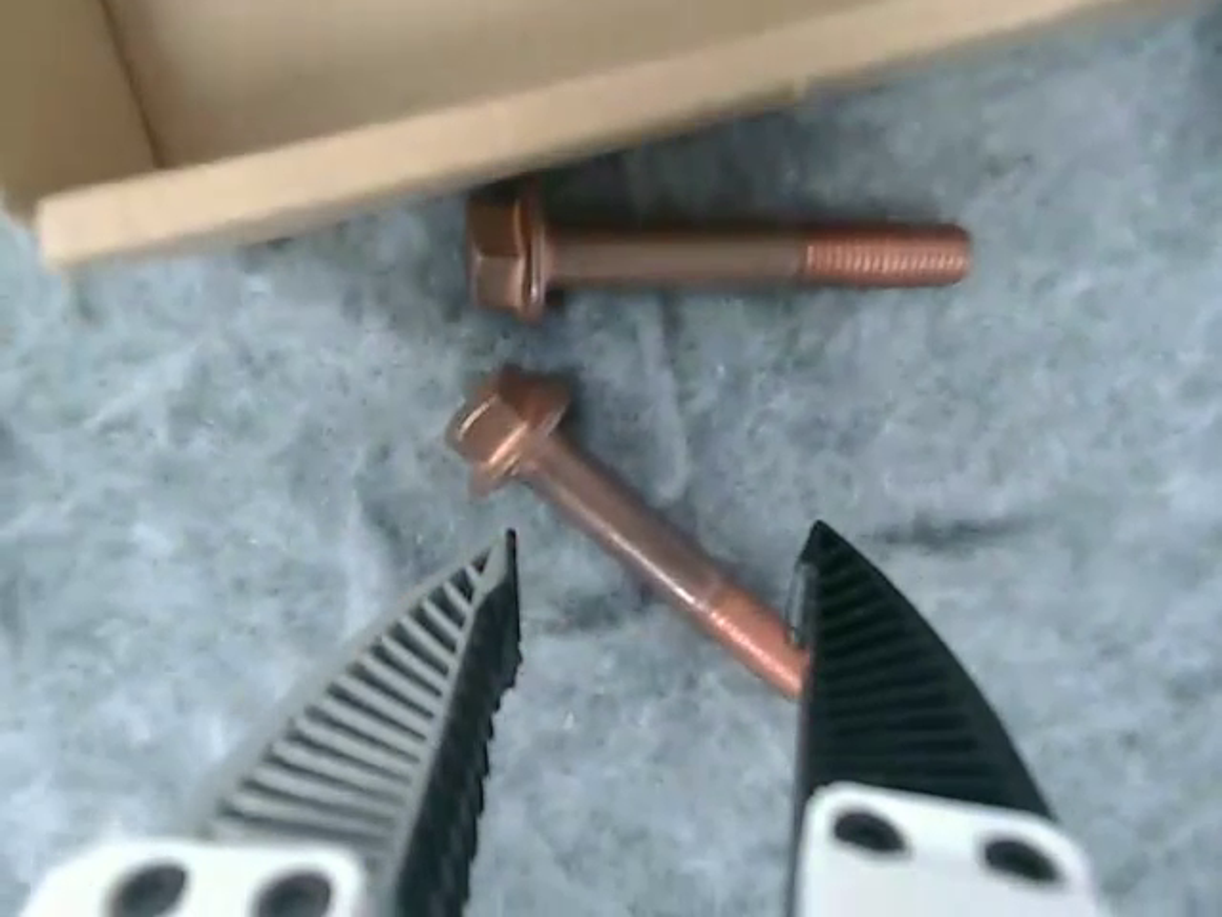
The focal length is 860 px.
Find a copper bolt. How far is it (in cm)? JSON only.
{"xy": [520, 256], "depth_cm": 13.0}
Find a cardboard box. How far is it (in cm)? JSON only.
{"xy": [167, 123], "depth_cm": 13.5}
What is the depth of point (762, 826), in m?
0.16
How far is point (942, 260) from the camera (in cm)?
14.1
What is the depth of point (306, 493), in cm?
14.0
